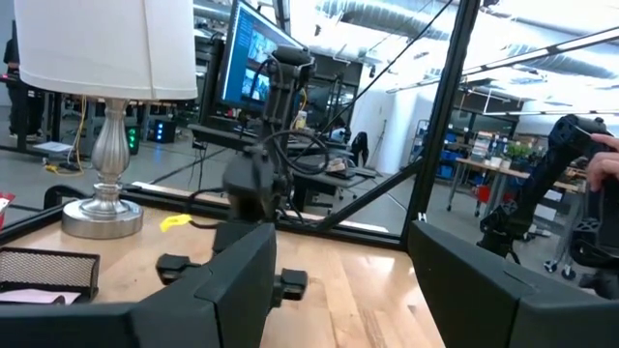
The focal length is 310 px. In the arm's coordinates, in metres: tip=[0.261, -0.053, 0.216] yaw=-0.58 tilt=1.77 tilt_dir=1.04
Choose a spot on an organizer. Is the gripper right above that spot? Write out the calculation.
Organizer: pixel (42, 270)
Where the gripper would land: below the picture
Error right in the picture ≈ -0.298 m
Error up in the picture ≈ 0.239 m
Picture right, in the arm's axes = (cos(yaw), sin(yaw)) = (cos(-0.58), sin(-0.58)) = (0.836, -0.548)
Picture up, in the arm's axes = (-sin(yaw), cos(yaw)) = (0.548, 0.836)
Move = error right * picture right + error up * picture up = -0.298 * (0.836, -0.548) + 0.239 * (0.548, 0.836) = (-0.118, 0.363) m
New position = tip + move = (0.261, -0.053) + (-0.118, 0.363) = (0.143, 0.310) m
Length of the move = sqrt((-0.118)^2 + 0.363^2) = 0.382 m
Lined up (within 0.02 m)? 0.382 >= 0.02, so no
